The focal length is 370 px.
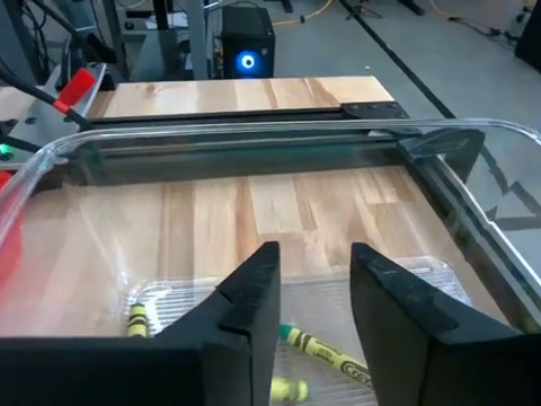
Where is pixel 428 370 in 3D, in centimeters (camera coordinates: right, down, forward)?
(2.7, 2.9, 6.1)

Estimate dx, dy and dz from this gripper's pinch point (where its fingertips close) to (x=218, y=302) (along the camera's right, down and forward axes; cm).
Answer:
(-2.5, 0.1, -3.9)

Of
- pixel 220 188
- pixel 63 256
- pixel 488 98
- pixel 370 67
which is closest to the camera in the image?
pixel 63 256

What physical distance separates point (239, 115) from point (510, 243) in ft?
0.852

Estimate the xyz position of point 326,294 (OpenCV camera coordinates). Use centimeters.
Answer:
(3.5, 5.7, 22.6)

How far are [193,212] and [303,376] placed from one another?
144mm

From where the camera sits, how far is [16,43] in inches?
45.97

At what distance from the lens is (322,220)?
275 mm

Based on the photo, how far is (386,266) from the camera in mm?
86

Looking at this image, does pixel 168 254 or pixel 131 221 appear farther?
pixel 131 221

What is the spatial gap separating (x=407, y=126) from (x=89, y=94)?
0.299m

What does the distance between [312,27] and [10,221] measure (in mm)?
3382

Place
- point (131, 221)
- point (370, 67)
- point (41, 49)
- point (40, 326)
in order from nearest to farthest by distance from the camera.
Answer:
point (40, 326)
point (131, 221)
point (41, 49)
point (370, 67)

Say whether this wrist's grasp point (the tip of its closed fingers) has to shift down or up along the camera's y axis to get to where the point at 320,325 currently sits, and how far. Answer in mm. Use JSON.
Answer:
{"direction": "down", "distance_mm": 53}

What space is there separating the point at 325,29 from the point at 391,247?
3256 mm

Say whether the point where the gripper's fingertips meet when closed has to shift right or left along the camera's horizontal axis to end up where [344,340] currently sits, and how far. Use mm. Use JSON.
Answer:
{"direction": "right", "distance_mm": 26}

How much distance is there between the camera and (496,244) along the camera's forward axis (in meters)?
0.239

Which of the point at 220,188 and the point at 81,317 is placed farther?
the point at 220,188

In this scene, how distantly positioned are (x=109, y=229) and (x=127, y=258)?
3.4 cm

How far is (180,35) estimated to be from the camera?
225.6 cm

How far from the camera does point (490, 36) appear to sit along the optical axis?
3120 mm

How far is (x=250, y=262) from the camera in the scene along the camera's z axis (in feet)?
0.295

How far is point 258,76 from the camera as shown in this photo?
5.369 ft

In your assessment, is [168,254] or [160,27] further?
[160,27]

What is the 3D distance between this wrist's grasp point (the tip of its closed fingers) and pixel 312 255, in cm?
14.2

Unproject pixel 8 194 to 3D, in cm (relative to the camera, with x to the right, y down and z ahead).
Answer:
(-9.9, -0.3, 14.2)

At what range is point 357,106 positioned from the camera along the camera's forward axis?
36.1cm
